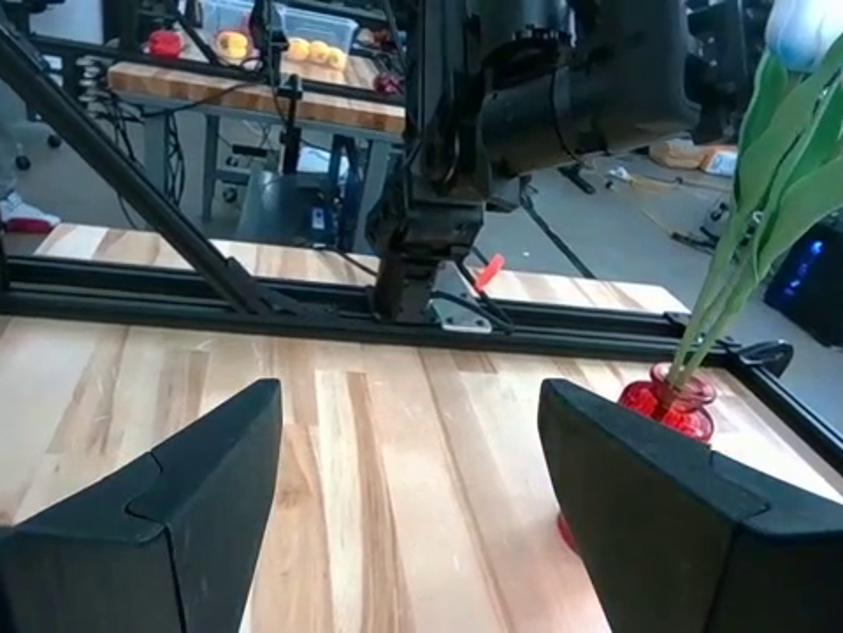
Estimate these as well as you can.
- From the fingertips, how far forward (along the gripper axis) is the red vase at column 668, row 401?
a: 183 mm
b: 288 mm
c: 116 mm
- a
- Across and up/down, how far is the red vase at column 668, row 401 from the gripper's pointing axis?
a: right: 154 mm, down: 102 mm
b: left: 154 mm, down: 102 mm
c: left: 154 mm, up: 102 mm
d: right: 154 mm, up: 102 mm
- a
